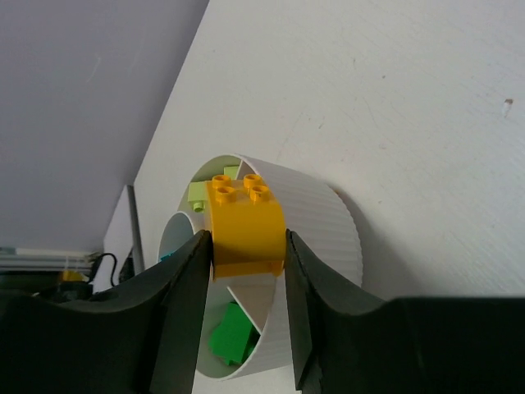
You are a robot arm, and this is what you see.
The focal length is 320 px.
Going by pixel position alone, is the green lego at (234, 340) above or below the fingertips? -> below
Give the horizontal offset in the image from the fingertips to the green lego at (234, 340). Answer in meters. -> left 0.011
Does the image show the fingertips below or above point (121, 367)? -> above
